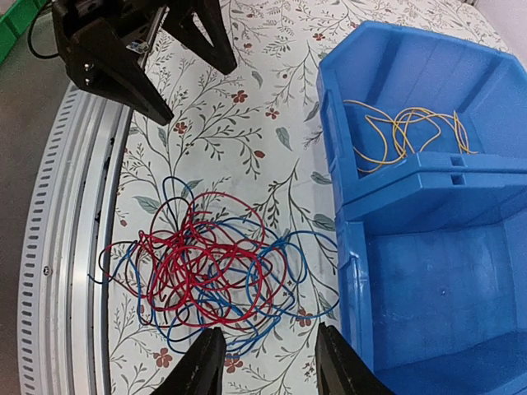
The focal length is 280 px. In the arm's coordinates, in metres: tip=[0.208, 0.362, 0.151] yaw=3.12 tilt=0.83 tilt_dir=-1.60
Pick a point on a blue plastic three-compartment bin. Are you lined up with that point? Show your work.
Blue plastic three-compartment bin: pixel (432, 225)
Spot straight below the gripper: (268, 320)
Error right in the image ≈ 0.156 m
Error up in the image ≈ 0.071 m
Image right, in the arm's axes = (cos(yaw), sin(yaw)) = (cos(3.12), sin(3.12)) = (-1.000, 0.022)
Image up, in the arm's axes = (-sin(yaw), cos(yaw)) = (-0.022, -1.000)
Move = error right * image right + error up * image up = 0.156 * (-1.000, 0.022) + 0.071 * (-0.022, -1.000) = (-0.158, -0.068) m
New position = tip + move = (0.208, 0.362) + (-0.158, -0.068) = (0.050, 0.294) m
Distance to move = sqrt((-0.158)^2 + (-0.068)^2) = 0.172 m
Lined up (within 0.02 m)? 0.172 >= 0.02, so no
